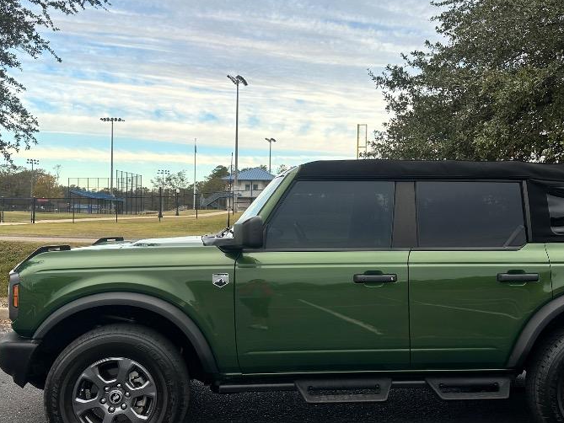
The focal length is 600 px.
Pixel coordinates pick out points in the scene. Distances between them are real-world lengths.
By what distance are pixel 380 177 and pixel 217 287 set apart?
127 cm

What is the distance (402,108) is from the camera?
43.0ft

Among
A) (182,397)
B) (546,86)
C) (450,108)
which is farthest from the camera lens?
(450,108)

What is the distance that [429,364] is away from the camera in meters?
3.77

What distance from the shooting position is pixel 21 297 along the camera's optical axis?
375 centimetres

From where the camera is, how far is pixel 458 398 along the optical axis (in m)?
3.65

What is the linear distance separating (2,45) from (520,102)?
946 centimetres

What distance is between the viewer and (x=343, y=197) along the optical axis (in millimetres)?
3955

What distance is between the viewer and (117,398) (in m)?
3.67

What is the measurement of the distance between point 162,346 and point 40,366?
0.92 m

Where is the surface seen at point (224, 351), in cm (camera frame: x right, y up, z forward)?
(-35, -86, 375)

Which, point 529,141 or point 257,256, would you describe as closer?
point 257,256

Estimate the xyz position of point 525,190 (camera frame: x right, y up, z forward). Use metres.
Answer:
(1.64, 0.15, 3.98)

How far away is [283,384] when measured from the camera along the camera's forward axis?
3.80 metres

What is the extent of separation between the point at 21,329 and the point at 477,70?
8.44 meters

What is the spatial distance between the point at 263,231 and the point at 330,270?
48cm

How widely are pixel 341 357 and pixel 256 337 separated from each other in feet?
1.79

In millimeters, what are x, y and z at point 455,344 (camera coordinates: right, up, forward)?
(1095, -836, 3742)

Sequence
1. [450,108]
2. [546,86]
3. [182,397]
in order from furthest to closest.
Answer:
[450,108] → [546,86] → [182,397]

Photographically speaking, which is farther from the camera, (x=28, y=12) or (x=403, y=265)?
(x=28, y=12)

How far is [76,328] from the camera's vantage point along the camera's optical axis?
3961mm

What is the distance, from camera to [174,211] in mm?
59510

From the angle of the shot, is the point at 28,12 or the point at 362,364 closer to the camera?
the point at 362,364
